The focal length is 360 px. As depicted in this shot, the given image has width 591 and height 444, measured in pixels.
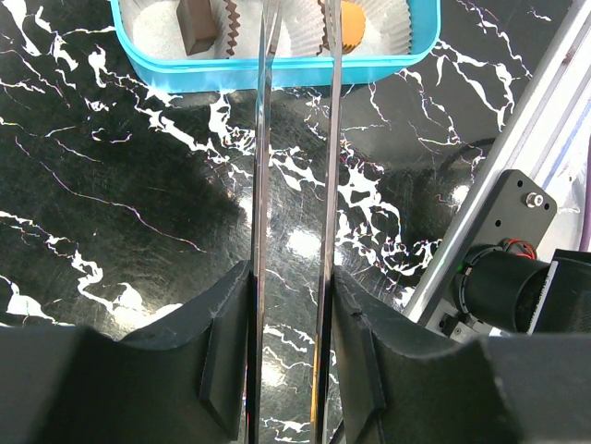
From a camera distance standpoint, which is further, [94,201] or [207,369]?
[94,201]

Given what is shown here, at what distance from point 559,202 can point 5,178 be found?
44.2cm

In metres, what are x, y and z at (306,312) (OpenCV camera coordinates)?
(0.007, 0.068, 0.282)

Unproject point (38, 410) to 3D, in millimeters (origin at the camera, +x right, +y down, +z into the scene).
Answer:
(-21, 15, 29)

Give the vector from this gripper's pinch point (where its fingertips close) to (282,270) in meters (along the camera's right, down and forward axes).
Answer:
(-0.009, 0.015, 0.122)

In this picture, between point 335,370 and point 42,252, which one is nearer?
point 42,252

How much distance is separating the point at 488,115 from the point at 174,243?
0.276 meters

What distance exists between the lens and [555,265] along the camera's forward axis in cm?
21.9

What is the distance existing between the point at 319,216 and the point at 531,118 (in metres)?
0.218

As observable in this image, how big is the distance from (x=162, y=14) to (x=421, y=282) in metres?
0.276

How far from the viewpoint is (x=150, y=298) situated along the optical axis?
247 millimetres

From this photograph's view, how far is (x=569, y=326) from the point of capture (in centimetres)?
20.2

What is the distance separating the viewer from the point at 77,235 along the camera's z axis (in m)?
0.228

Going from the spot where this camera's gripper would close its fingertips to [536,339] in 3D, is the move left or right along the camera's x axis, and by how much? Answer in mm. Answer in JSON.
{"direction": "right", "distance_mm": 25}

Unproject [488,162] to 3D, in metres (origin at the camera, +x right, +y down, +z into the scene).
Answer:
(0.168, -0.055, 0.313)

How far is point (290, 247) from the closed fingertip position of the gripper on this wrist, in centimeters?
12.2

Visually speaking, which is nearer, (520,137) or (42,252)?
(42,252)

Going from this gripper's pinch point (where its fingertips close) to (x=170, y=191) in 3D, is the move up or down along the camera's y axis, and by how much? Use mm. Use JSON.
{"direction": "up", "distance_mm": 42}

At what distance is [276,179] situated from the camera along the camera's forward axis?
26.1 cm

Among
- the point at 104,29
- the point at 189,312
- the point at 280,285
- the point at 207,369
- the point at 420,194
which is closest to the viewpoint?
the point at 207,369

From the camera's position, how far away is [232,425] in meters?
0.100

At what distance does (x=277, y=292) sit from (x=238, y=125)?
0.410 ft

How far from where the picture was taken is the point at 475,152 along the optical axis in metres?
0.307

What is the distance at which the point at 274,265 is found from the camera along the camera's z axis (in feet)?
0.884

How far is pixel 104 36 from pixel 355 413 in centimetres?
24.5

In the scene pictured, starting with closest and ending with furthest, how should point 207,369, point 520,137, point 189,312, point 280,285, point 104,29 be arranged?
point 207,369 < point 189,312 < point 104,29 < point 280,285 < point 520,137

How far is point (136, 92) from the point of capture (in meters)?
0.227
